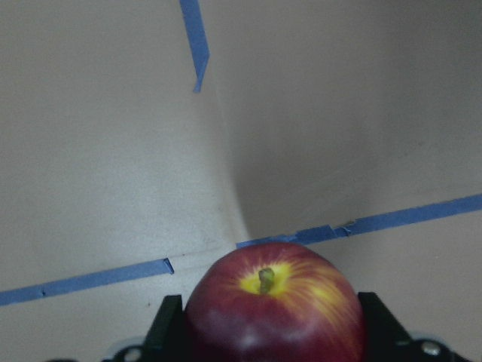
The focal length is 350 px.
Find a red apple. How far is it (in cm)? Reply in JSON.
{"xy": [273, 302], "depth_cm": 13.5}
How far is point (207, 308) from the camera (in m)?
0.140
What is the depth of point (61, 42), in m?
0.198
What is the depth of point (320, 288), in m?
0.140
